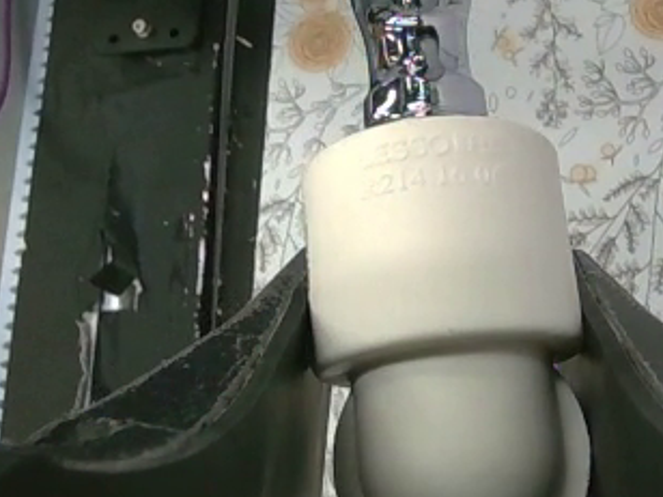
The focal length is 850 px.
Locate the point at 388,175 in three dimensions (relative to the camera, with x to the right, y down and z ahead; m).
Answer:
(0.007, -0.009, 0.107)

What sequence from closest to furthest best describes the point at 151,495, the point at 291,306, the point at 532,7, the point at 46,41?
the point at 151,495
the point at 291,306
the point at 532,7
the point at 46,41

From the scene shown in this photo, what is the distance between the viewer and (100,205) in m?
0.52

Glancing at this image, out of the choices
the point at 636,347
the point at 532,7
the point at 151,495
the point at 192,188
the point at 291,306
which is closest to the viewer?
the point at 151,495

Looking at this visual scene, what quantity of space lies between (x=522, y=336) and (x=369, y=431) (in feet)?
0.07

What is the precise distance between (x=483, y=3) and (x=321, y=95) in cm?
10.9

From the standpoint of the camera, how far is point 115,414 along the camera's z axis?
8.5 cm

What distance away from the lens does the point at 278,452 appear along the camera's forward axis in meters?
0.10

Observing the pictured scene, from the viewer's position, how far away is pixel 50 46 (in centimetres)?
55.5

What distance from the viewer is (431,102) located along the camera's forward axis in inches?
4.67

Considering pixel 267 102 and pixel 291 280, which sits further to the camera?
pixel 267 102

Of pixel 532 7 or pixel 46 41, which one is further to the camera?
pixel 46 41

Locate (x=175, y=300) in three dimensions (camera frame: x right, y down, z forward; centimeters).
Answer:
(-8.5, 2.8, 49.5)

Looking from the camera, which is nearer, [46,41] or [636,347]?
[636,347]

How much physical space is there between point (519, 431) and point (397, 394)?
15 mm

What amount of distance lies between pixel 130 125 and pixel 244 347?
444mm

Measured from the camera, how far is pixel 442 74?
121 millimetres

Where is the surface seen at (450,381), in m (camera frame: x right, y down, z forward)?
(0.015, 0.016, 0.102)

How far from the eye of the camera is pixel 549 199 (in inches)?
4.36

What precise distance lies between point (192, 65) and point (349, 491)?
44.4 centimetres

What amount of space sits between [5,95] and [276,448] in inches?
20.20

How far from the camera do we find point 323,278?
0.11 m

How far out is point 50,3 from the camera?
0.57 m
